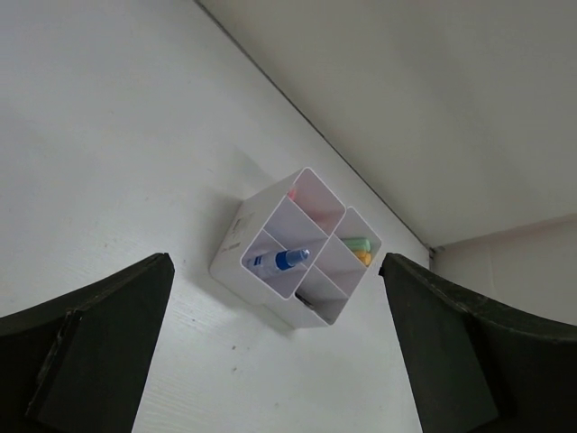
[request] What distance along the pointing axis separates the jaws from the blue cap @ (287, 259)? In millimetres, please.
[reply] 152 mm
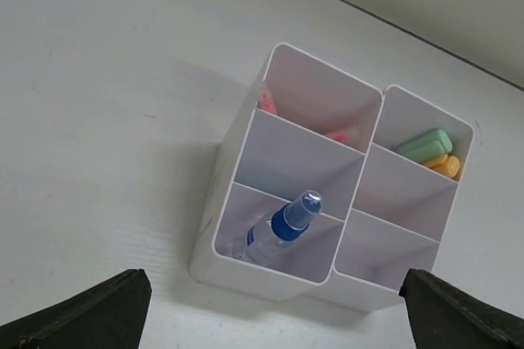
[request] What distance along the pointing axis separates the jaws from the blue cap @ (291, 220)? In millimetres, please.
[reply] 99 mm
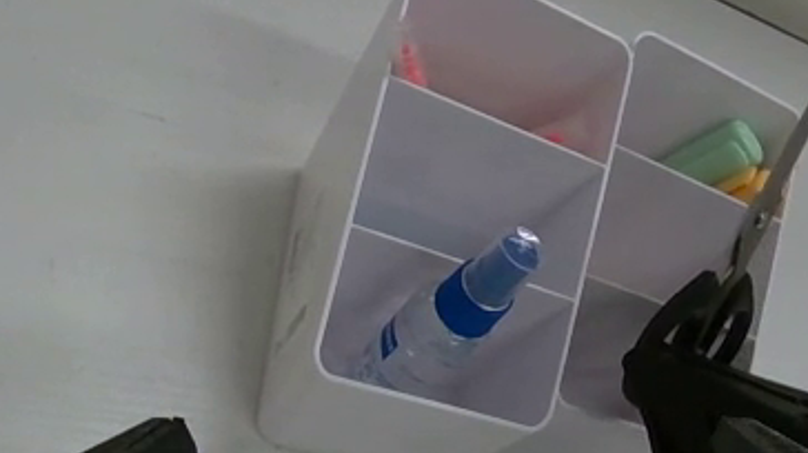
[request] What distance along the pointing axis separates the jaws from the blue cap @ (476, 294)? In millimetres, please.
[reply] 105 mm
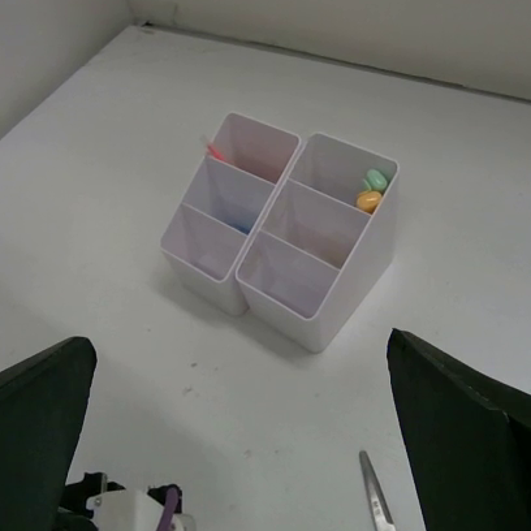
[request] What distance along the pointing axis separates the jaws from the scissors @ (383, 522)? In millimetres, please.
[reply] 31 mm
